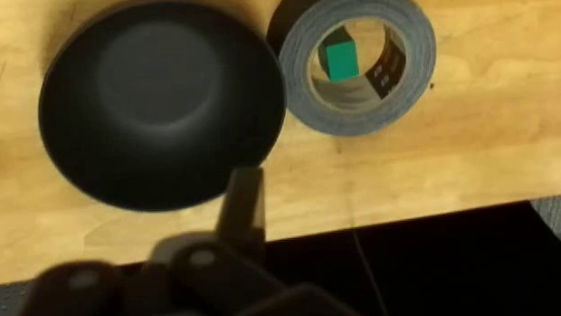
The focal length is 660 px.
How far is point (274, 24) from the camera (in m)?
0.511
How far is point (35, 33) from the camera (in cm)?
48.3
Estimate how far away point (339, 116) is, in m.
0.527
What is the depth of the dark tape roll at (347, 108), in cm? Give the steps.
Real size ≈ 11.9 cm
Opposite edges: (282, 71), (432, 28)
Apparent size = √((432 − 282)² + (71 − 28)²) = 156 px
Distance = focal length × real size ÷ apparent size = 660 × 11.9 ÷ 156 = 50.3 cm
